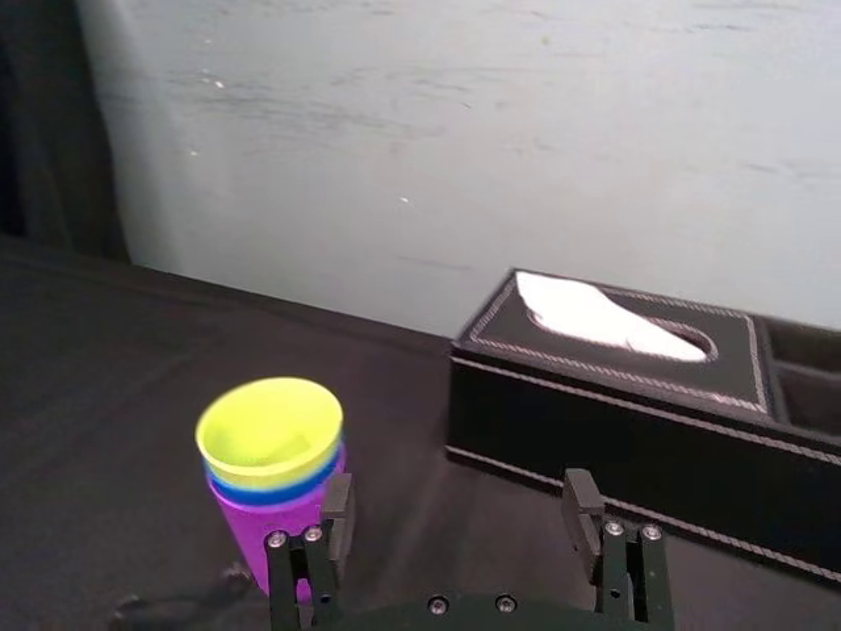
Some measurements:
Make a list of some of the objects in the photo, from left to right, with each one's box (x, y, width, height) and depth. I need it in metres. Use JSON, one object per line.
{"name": "yellow plastic cup", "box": [196, 377, 147, 112], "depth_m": 0.266}
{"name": "purple plastic cup", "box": [206, 451, 140, 151], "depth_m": 0.229}
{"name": "black leather tissue box", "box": [447, 271, 394, 311], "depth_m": 0.261}
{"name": "white tissue", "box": [516, 272, 190, 90], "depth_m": 0.326}

